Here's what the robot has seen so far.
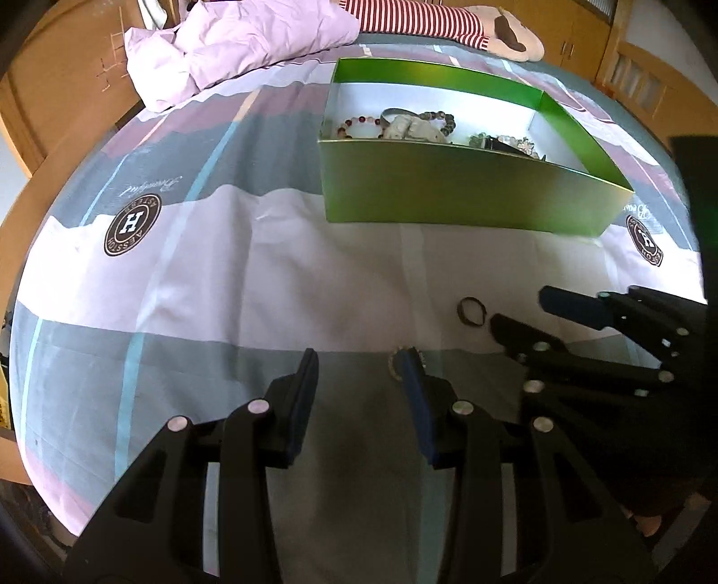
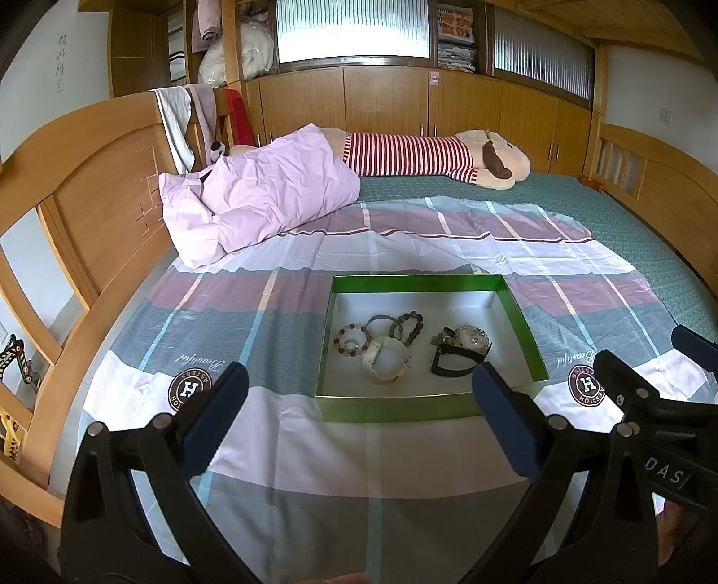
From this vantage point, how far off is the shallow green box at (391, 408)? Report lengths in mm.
Estimated at 278 mm.
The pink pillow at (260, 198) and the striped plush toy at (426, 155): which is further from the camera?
Farther: the striped plush toy
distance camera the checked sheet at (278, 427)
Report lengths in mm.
303 mm from the camera.
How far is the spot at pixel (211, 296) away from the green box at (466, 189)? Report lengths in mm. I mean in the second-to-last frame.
Roughly 187 mm in a straight line.
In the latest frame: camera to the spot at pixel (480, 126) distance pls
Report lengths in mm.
The depth is 1090 mm.
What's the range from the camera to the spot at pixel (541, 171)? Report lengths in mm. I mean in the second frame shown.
About 1208 mm.
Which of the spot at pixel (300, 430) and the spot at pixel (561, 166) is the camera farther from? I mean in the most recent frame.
That's the spot at pixel (561, 166).
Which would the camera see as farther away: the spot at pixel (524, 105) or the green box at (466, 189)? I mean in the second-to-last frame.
The spot at pixel (524, 105) is further away.
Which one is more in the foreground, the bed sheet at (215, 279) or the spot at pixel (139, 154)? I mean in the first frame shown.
The bed sheet at (215, 279), it seems.
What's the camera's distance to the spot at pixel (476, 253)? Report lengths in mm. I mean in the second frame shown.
Close to 585 mm.
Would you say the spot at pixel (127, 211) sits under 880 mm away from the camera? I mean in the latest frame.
yep
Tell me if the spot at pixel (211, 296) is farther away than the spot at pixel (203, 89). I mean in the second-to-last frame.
nope
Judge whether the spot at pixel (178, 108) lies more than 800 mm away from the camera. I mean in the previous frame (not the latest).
nope
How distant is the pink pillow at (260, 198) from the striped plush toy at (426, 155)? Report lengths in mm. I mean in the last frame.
Approximately 687 mm.
